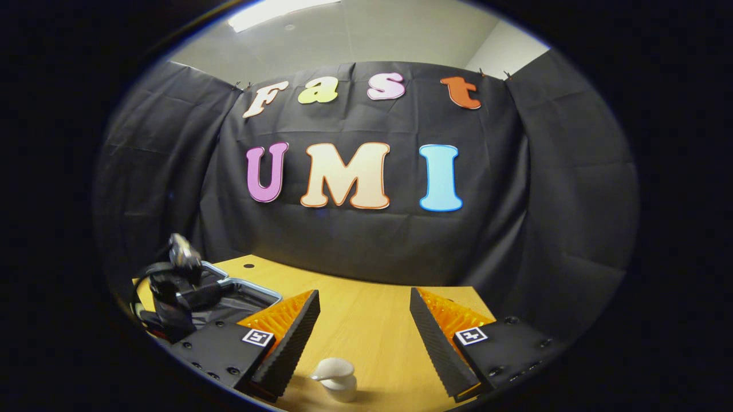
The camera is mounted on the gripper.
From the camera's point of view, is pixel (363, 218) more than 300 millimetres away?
yep

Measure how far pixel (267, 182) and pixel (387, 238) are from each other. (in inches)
24.1 inches

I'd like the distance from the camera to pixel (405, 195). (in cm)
68.2 centimetres

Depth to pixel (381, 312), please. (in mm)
480 millimetres

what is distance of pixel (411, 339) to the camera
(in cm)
34.4 centimetres

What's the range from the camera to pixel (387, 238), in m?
0.692 metres

